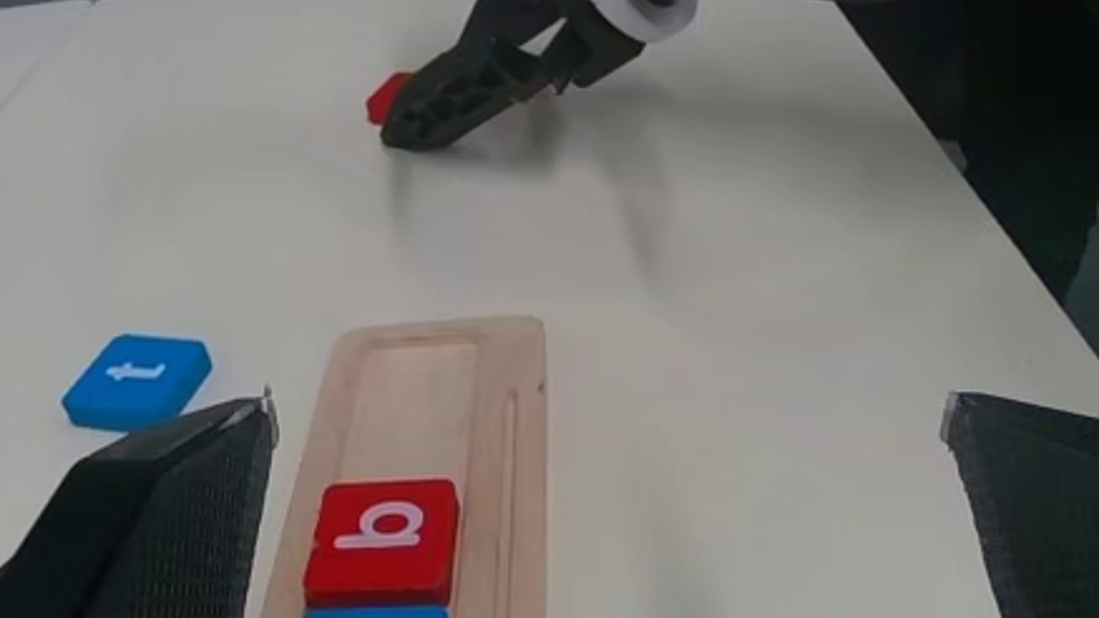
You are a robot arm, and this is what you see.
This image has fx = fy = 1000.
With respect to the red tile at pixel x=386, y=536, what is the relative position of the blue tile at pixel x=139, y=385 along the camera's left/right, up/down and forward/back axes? left 8.2 centimetres, then up 3.3 centimetres, then forward 6.0 centimetres
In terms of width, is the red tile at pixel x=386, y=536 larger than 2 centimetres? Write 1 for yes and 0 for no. 1
